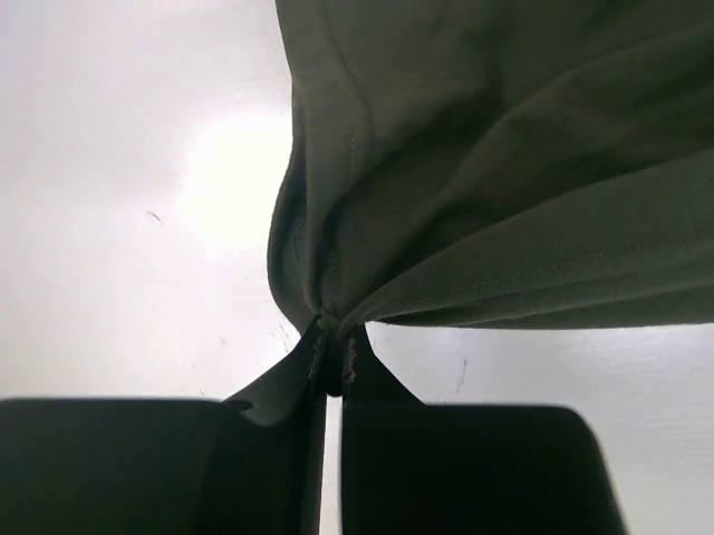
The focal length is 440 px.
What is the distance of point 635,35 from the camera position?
180mm

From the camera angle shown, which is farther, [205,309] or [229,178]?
[205,309]

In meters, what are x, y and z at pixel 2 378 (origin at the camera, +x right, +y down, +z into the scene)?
(-0.246, 0.074, 0.301)

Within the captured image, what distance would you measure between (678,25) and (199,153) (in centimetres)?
22.6

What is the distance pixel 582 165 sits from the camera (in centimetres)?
18.7

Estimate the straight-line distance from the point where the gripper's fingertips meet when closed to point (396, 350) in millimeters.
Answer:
118

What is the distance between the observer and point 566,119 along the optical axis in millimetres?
186

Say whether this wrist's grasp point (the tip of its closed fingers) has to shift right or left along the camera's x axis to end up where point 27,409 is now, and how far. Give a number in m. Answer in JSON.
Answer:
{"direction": "left", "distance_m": 0.020}

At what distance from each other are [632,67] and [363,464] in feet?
0.697

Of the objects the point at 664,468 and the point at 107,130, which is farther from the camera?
the point at 664,468

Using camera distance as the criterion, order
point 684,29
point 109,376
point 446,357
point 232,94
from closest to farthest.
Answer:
1. point 684,29
2. point 232,94
3. point 446,357
4. point 109,376

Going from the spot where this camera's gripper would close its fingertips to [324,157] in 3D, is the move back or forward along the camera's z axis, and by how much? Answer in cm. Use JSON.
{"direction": "forward", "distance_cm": 3.3}

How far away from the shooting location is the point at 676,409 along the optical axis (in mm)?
253

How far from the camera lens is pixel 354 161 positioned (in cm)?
18.4

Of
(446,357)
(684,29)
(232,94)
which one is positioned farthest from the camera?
(446,357)

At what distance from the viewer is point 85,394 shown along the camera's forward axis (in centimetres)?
29.7

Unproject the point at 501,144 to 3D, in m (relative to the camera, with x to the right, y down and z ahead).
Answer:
(0.062, -0.055, 0.187)

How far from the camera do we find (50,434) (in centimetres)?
3.3

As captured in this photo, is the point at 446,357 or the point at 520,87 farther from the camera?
the point at 446,357

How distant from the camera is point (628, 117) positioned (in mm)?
185

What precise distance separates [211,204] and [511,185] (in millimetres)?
157

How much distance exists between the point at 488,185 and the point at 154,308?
0.207 meters

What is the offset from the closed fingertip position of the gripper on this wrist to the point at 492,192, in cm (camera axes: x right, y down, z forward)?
(6.4, -5.1, 3.8)

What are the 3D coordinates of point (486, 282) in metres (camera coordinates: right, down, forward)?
(0.050, 0.004, 0.169)

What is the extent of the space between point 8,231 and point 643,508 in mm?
433

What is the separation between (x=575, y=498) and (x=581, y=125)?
0.632 ft

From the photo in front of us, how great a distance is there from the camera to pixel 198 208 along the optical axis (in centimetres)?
24.4
